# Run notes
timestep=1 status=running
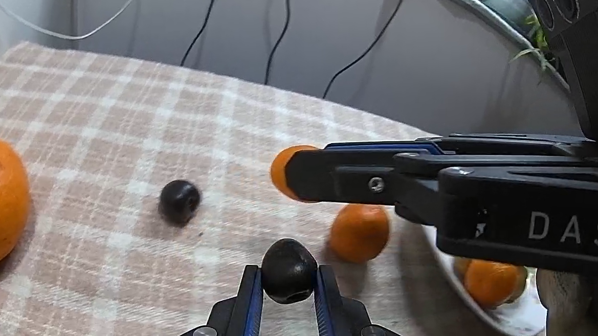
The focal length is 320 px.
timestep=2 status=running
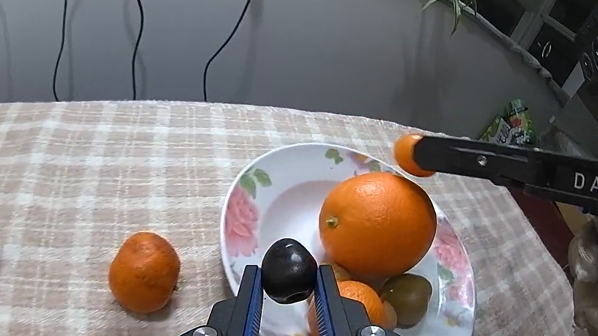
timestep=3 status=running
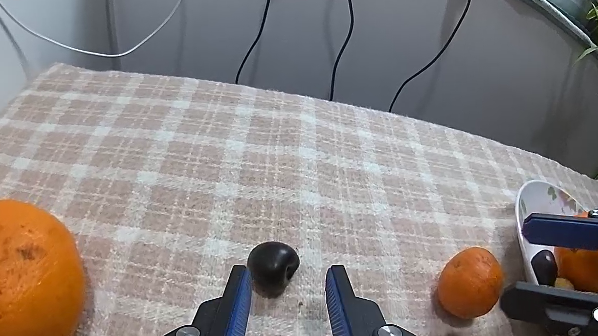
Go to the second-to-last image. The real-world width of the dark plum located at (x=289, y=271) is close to 2.1 cm.
